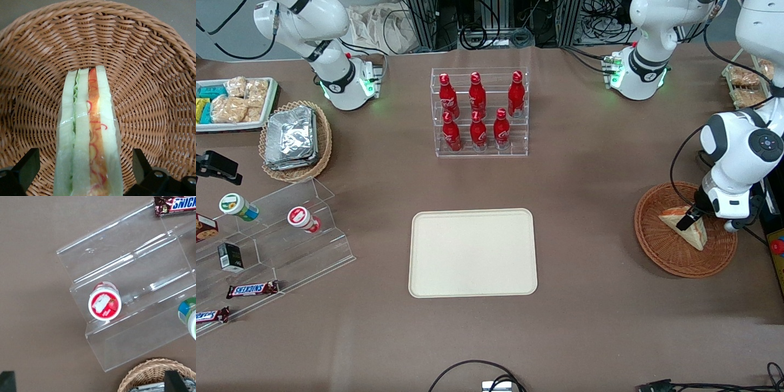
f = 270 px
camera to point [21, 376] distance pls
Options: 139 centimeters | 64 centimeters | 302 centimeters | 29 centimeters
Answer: 64 centimeters
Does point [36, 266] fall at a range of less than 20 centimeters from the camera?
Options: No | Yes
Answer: No
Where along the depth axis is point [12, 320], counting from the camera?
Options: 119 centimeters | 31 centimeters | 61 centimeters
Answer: 61 centimeters
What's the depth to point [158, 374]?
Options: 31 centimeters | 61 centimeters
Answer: 61 centimeters
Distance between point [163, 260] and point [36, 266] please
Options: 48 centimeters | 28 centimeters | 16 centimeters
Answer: 28 centimeters
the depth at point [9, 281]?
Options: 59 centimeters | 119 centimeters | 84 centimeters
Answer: 59 centimeters
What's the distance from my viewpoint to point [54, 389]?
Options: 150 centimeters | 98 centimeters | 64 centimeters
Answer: 64 centimeters
